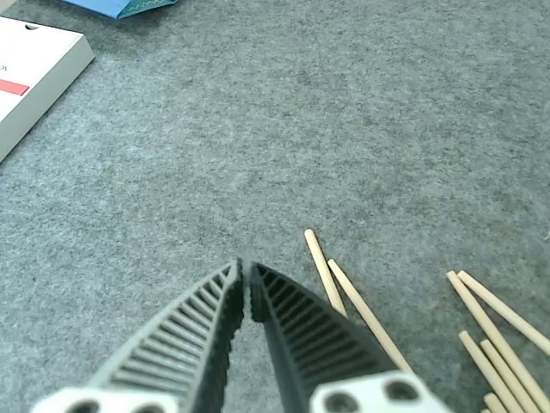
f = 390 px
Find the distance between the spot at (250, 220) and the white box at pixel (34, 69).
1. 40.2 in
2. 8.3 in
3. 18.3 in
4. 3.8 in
2
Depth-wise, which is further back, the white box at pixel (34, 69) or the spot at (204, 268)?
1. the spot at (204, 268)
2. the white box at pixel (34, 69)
2
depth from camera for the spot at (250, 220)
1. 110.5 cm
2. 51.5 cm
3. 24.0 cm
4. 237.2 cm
3
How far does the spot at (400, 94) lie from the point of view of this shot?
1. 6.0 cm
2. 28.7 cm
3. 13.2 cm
2
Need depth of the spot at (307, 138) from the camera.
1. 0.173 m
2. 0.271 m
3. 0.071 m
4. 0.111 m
2
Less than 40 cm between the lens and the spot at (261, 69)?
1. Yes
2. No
1
